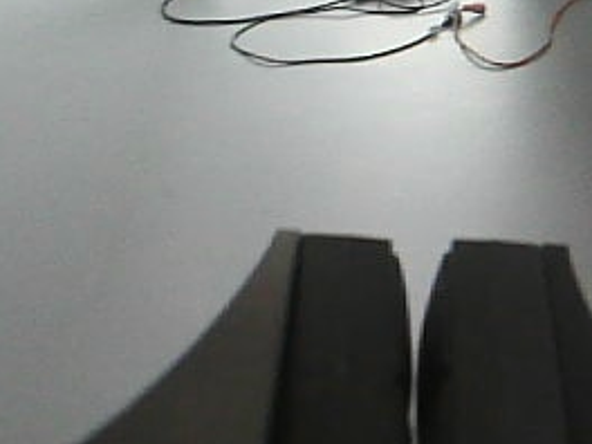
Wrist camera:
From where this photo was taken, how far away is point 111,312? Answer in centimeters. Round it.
About 164 centimeters.
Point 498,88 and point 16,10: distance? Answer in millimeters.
About 1232 millimeters.
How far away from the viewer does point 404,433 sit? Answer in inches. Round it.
About 4 inches.
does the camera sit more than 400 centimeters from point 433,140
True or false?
False.
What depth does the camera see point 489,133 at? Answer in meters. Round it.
About 1.94 meters.
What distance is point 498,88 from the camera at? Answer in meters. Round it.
About 2.07 meters.
